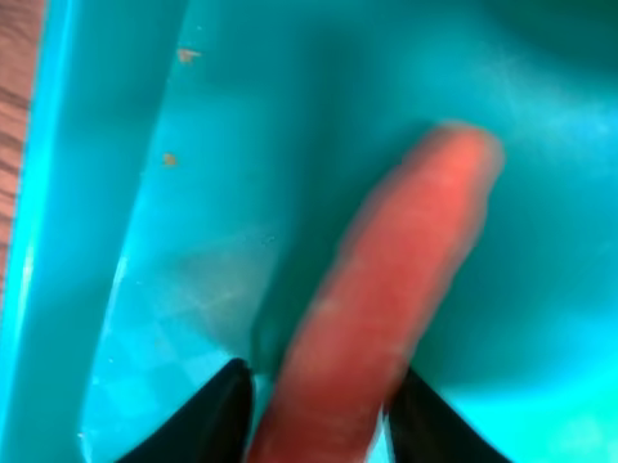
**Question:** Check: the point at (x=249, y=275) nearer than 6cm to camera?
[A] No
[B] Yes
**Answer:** [A]

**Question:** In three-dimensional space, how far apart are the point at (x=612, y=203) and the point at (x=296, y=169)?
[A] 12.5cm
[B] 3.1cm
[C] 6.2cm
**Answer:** [C]

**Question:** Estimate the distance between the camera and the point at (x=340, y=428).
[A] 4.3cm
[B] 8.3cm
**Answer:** [B]

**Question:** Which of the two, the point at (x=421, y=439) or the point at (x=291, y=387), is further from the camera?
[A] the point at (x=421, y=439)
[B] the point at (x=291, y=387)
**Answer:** [B]

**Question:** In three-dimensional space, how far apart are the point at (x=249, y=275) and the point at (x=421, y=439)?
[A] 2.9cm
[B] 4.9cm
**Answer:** [B]

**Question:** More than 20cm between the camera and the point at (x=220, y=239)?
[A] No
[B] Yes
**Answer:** [A]

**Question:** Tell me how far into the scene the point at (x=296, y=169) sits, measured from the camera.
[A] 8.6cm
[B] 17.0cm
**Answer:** [A]

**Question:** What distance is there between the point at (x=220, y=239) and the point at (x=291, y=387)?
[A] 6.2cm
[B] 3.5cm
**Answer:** [B]

